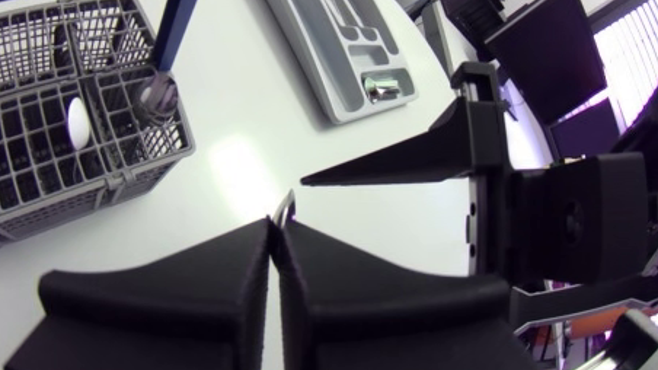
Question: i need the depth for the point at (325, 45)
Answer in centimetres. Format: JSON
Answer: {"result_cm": 51.3}

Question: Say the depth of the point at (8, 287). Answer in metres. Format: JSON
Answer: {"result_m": 0.170}

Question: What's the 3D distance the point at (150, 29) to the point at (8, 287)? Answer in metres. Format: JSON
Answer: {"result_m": 0.255}

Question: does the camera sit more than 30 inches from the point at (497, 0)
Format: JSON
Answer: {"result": true}

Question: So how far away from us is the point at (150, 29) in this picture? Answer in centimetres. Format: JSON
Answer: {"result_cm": 20.0}

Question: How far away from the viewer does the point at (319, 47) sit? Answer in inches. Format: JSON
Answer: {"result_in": 20.4}

